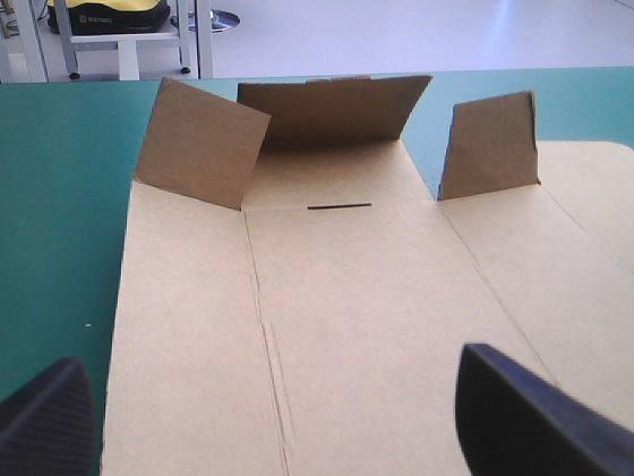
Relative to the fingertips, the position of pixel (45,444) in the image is lower.
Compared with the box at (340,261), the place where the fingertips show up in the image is lower.
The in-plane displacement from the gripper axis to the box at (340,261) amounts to 6 cm right and 10 cm down.
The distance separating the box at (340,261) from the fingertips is 34 cm.
